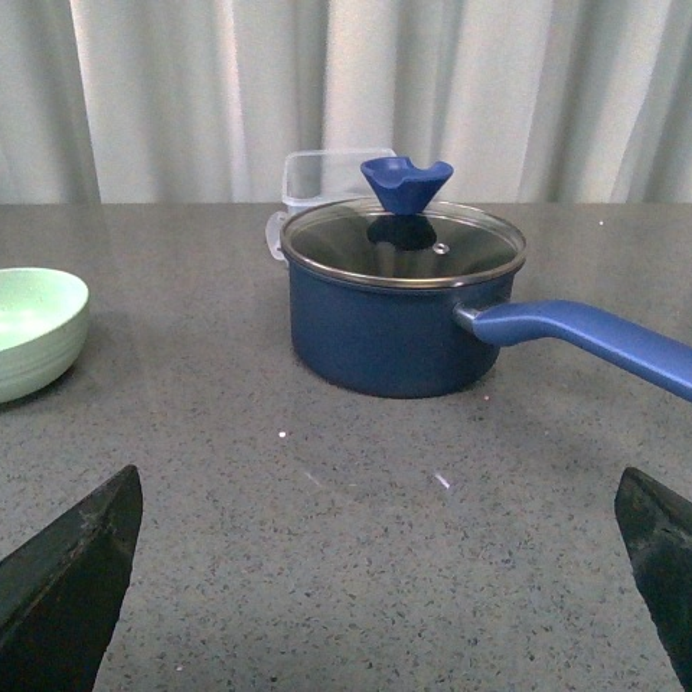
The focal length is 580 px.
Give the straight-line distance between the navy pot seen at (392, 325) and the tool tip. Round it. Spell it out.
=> twenty-six centimetres
